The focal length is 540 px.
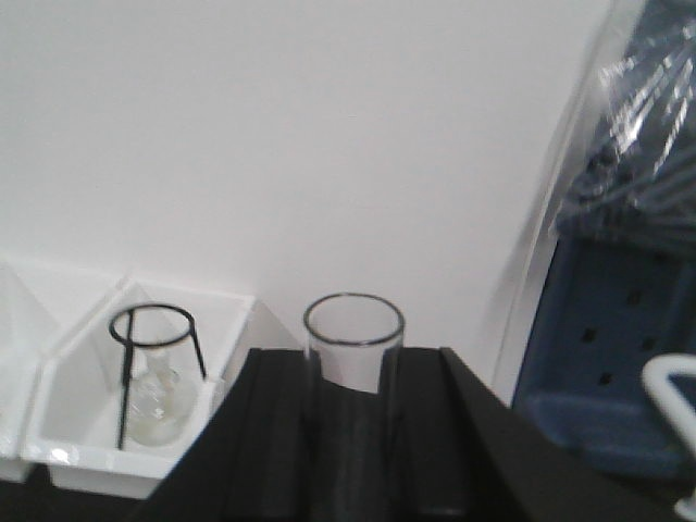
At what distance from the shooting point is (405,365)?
0.347 ft

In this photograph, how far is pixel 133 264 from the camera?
2.156 ft

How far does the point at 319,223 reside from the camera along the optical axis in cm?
62.6

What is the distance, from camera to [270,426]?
0.089 metres

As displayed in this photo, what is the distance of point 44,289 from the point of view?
2.169ft

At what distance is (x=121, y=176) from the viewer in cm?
61.8

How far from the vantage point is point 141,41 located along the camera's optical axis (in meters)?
0.564

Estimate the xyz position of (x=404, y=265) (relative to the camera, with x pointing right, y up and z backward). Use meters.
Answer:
(0.067, -0.026, -0.640)

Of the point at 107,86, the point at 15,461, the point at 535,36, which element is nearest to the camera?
the point at 15,461

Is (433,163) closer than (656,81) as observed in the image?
No

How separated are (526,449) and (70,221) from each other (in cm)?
66.6

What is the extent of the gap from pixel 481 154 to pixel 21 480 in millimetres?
556

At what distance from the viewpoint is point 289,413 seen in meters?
0.092

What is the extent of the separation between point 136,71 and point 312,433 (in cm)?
57.0

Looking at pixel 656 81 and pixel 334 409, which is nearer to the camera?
pixel 334 409

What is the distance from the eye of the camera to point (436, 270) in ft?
2.099

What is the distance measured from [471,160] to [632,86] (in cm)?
16.5

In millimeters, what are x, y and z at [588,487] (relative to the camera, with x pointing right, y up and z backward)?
(30, -31, -69)

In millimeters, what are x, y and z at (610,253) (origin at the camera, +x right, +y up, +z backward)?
(285, -11, -587)

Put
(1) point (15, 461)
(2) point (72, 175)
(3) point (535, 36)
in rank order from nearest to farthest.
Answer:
(1) point (15, 461) → (3) point (535, 36) → (2) point (72, 175)

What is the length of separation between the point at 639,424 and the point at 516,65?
1.417ft

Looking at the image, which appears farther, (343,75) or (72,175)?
(72,175)
